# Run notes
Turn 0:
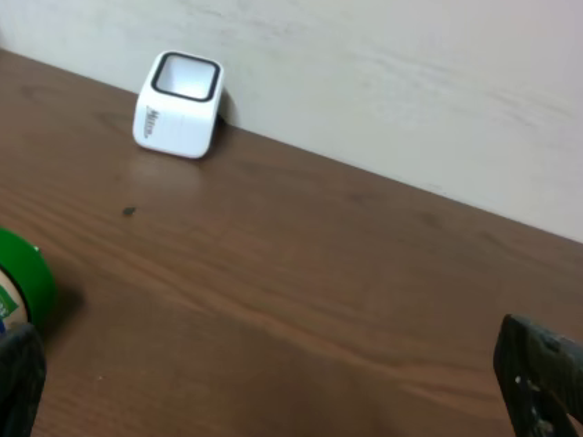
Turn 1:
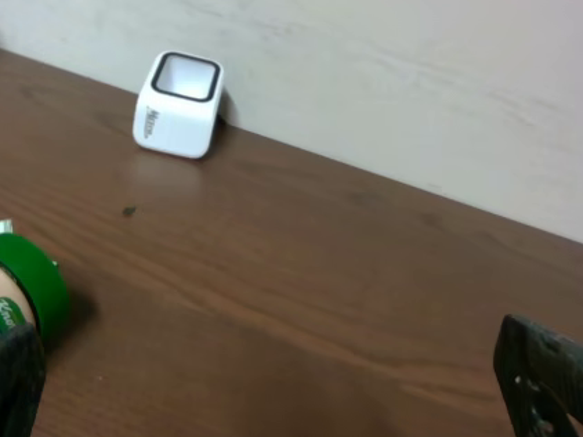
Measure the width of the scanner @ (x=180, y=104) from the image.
3.3 in
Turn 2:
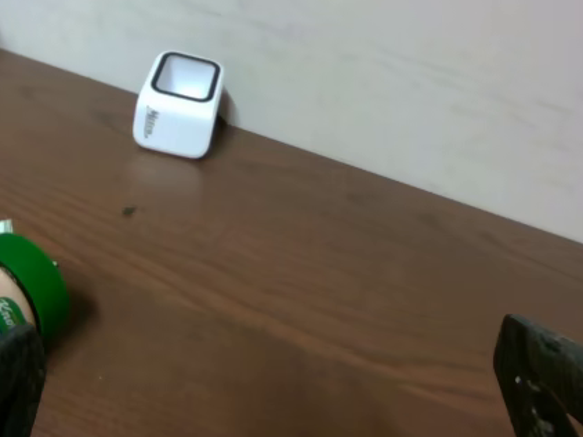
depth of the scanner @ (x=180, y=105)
18.7 in
